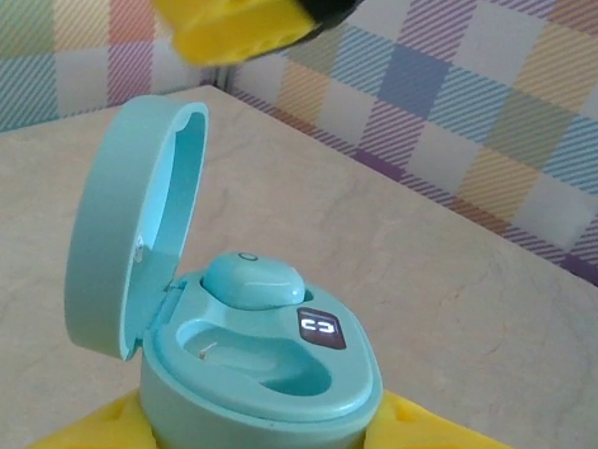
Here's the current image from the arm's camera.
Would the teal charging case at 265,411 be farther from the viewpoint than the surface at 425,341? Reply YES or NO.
NO
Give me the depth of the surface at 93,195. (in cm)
6.5 centimeters
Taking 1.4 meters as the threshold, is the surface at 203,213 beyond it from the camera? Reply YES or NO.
NO
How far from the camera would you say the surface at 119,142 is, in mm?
68 millimeters
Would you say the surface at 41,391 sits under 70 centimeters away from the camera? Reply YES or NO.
YES
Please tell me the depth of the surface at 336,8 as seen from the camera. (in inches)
9.0 inches
